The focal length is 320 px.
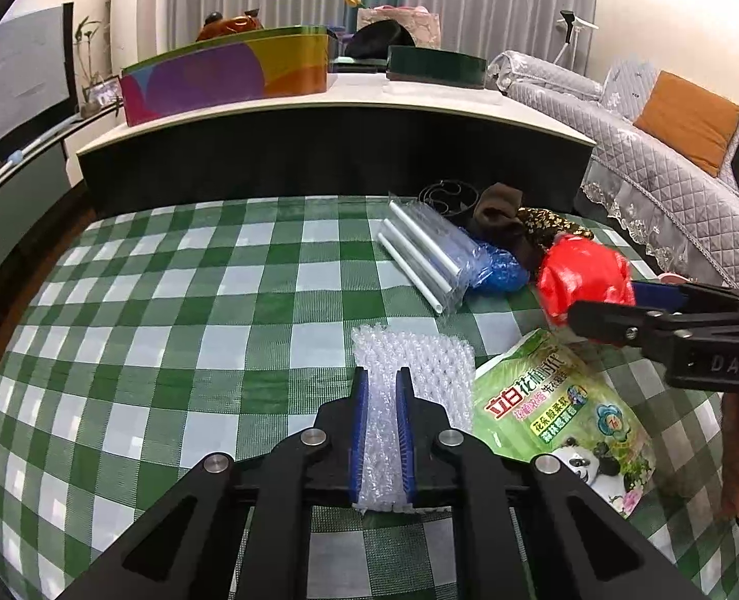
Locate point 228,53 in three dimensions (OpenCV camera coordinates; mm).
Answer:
(-138, -235, 211)

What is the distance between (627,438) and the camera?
0.387 ft

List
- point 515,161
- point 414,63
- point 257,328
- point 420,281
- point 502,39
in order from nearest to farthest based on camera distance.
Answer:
1. point 257,328
2. point 420,281
3. point 515,161
4. point 414,63
5. point 502,39

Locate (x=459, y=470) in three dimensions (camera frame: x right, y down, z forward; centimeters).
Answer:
(2.0, 3.9, 6.3)

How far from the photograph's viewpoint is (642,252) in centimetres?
61.8

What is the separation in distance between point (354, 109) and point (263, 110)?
8.1 cm

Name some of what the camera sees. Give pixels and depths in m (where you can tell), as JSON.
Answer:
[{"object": "green panda pouch", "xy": [553, 415], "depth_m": 0.139}, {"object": "bubble wrap", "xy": [414, 364]}, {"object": "green checked cloth", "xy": [153, 323], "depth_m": 0.184}]

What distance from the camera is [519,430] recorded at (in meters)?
0.136

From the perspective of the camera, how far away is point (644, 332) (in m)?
0.096

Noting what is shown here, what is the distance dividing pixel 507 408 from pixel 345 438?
0.109 m

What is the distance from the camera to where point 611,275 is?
13.7 cm

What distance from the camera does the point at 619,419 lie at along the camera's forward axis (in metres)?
0.129

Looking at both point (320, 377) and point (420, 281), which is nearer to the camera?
point (320, 377)

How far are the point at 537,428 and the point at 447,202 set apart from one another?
20.5 cm

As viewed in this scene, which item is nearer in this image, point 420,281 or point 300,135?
point 420,281

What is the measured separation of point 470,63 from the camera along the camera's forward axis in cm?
31.7

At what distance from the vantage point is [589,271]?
13.9cm

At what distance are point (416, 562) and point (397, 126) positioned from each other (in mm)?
307
